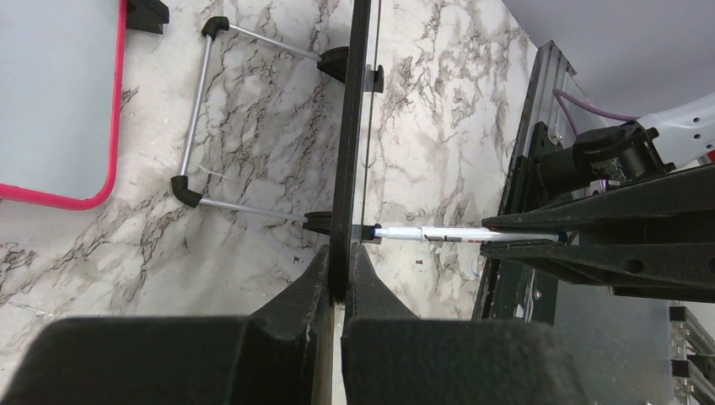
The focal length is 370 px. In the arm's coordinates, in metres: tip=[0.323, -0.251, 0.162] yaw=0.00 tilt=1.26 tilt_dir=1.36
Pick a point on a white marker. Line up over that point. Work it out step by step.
White marker: pixel (468, 235)
Where the gripper would land: (240, 287)
Gap right in the picture: about 0.105 m
Gap up in the picture: about 0.026 m
Picture right, in the arm's axes = (cos(yaw), sin(yaw)) = (cos(0.00), sin(0.00)) = (1.000, 0.000)
Picture up, in the arm's axes = (-sin(yaw), cos(yaw)) = (0.000, 1.000)
Move = gap right * picture right + gap up * picture up = 0.105 * (1.000, 0.000) + 0.026 * (0.000, 1.000) = (0.105, 0.026) m
Target = tip + move = (0.323, -0.251) + (0.105, 0.026) = (0.428, -0.225) m
Distance to move = sqrt(0.105^2 + 0.026^2) = 0.108 m
Lined up before the move (within 0.02 m)? 0.108 >= 0.02, so no
